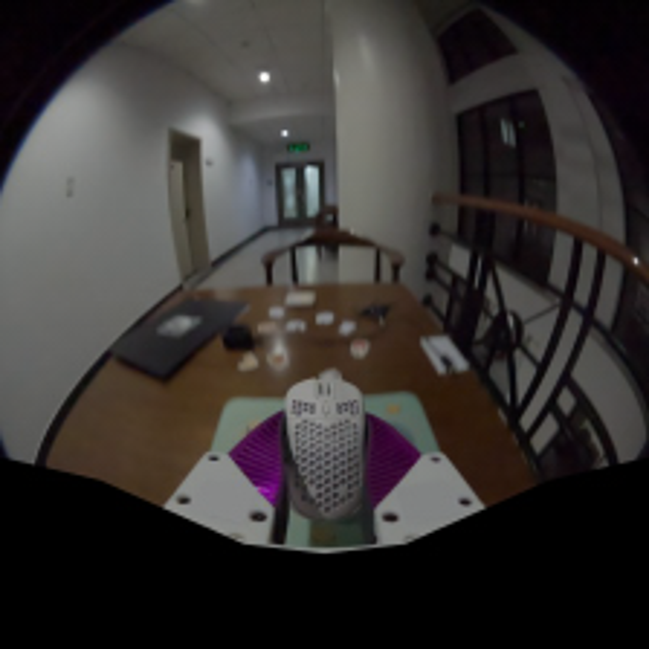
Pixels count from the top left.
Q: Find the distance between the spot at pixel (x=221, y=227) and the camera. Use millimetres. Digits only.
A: 3979
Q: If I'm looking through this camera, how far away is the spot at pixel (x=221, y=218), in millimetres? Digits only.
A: 3937
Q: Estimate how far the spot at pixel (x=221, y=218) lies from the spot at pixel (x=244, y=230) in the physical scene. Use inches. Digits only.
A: 50.4
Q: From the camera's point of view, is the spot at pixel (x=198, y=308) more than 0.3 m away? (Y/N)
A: Y
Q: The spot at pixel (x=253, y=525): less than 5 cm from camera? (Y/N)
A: N
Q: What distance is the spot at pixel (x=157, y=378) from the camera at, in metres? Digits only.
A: 0.369
